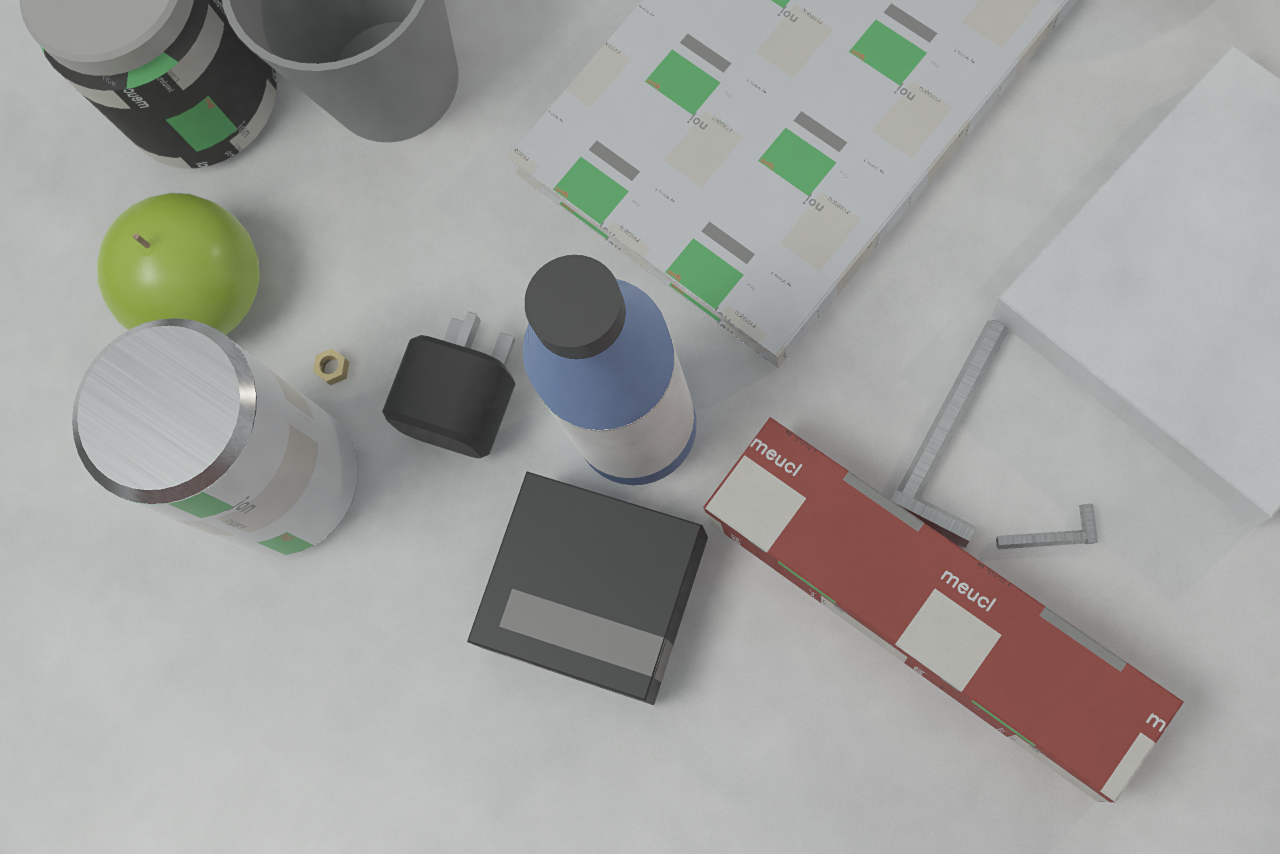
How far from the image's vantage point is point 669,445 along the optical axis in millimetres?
557

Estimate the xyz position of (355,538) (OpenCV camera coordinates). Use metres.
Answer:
(-0.118, 0.046, 0.603)

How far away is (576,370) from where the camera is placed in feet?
1.53

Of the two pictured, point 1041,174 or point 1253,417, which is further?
point 1041,174

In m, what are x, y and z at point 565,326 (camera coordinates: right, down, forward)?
(-0.023, -0.031, 0.445)

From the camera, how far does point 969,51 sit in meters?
0.60

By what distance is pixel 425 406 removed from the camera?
571 mm

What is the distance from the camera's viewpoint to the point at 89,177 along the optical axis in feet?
2.16

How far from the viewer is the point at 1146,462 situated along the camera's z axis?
22.51 inches

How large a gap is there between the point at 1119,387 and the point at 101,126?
46.0 centimetres

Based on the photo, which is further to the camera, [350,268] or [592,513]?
[350,268]

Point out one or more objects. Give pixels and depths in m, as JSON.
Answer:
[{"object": "box", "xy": [943, 612], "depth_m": 0.530}, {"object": "bottle", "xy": [607, 370], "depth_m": 0.467}]

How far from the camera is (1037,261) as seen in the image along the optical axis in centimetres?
57.2

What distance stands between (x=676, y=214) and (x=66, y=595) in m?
0.30

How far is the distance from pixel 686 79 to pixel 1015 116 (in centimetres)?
14.0

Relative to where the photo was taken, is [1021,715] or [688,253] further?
[688,253]

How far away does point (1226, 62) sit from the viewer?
0.58 m

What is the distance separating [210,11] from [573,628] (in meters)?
0.28
